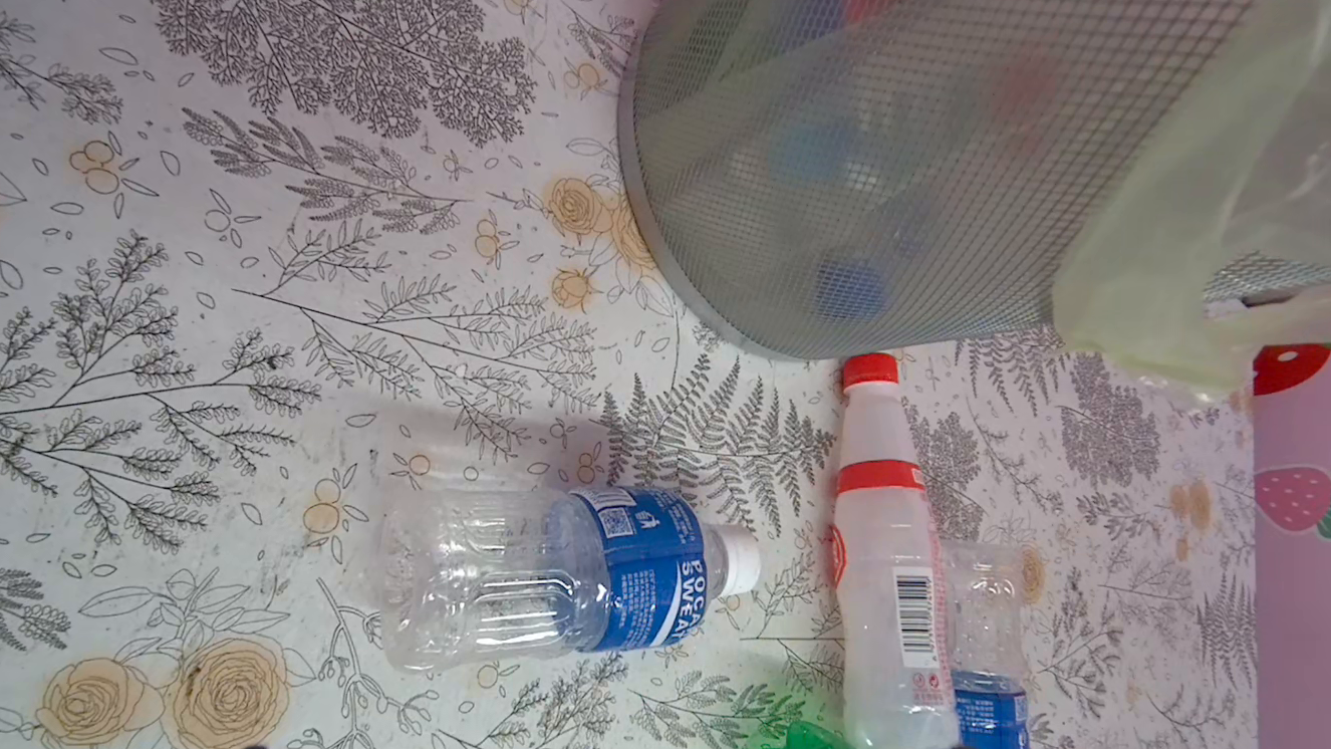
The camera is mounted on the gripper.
**Between the blue label @ (651, 529) and the blue-labelled bottle @ (584, 575), how far is it?
Options: 7cm | 3cm | 2cm | 15cm**
3cm

**Measure the blue-labelled bottle @ (584, 575) for me, longest side.
Options: 25cm | 16cm**
16cm

**Tell me the distance from the viewpoint to the blue-labelled bottle @ (584, 575).
Options: 25cm | 6cm | 3cm | 12cm**
25cm

